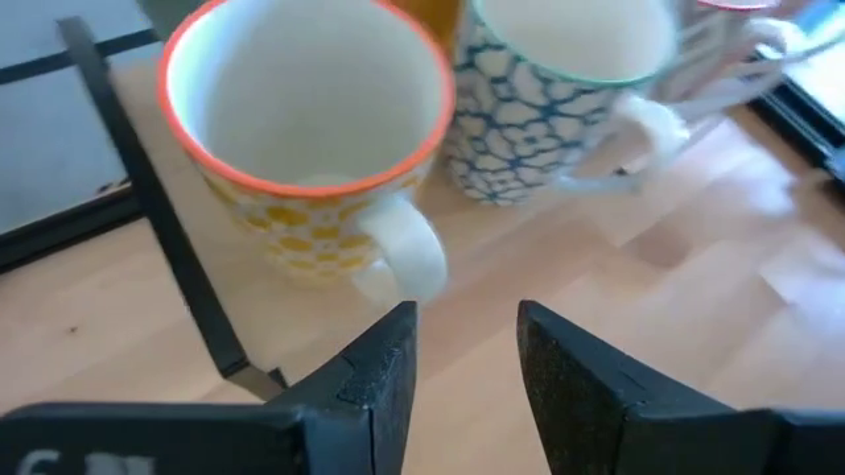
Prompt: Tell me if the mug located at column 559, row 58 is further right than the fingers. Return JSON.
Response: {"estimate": true}

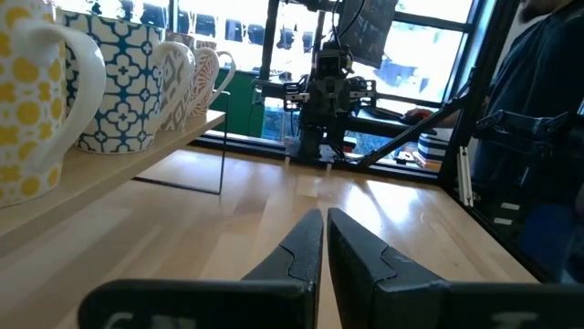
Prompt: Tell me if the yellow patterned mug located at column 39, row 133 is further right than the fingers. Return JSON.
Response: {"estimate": false}

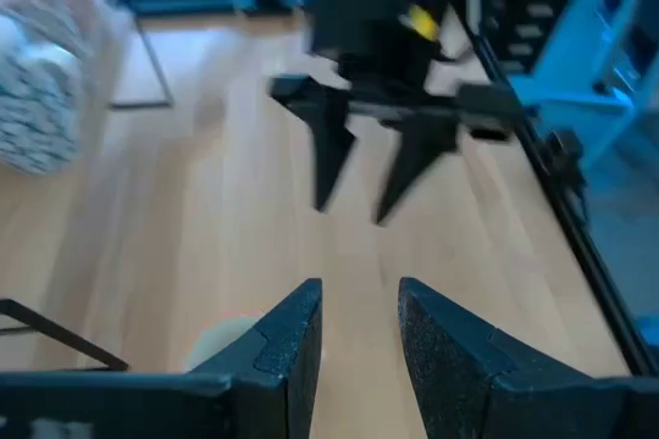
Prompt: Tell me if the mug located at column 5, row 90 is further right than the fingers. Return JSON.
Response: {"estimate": false}

